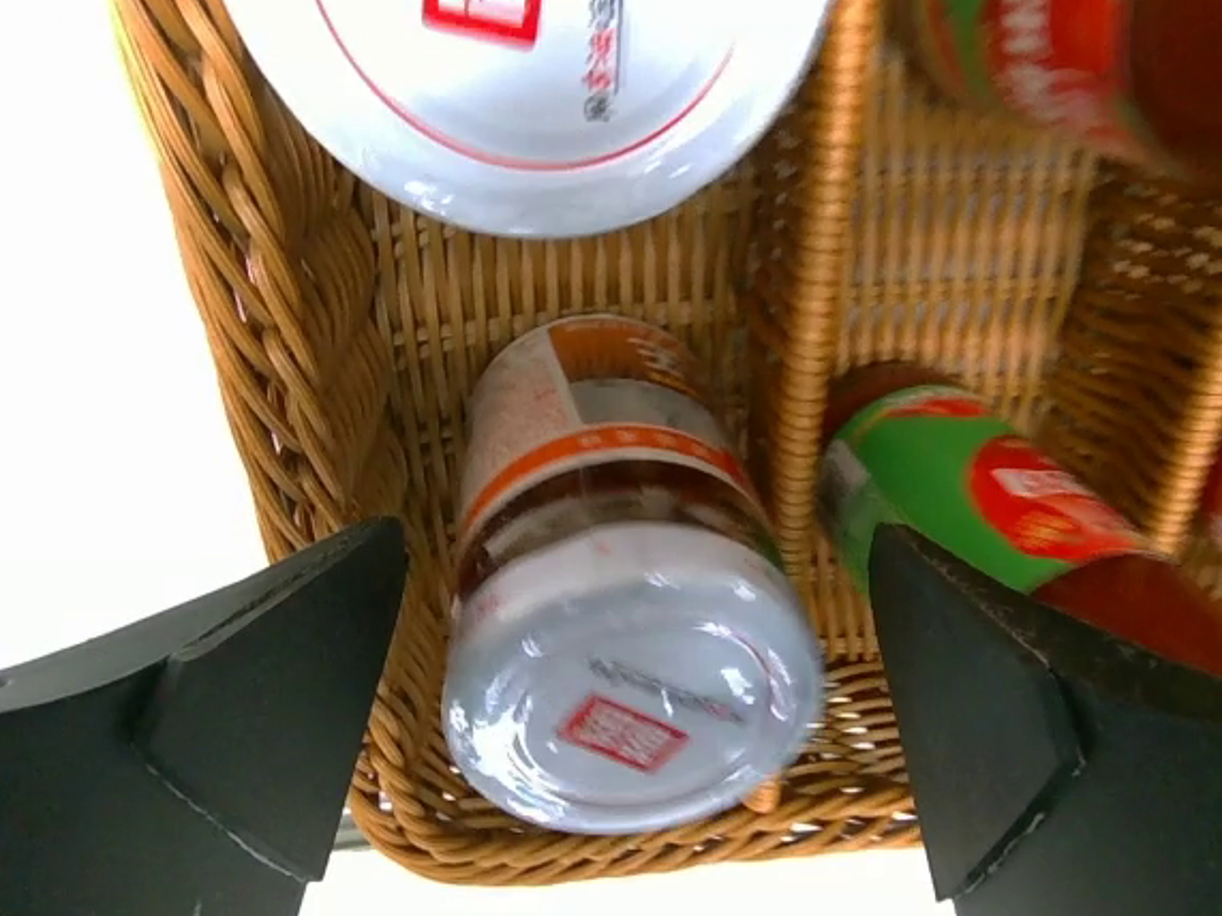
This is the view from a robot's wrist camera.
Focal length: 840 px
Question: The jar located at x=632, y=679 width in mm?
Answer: 55 mm

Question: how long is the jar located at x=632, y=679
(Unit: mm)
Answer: 104 mm

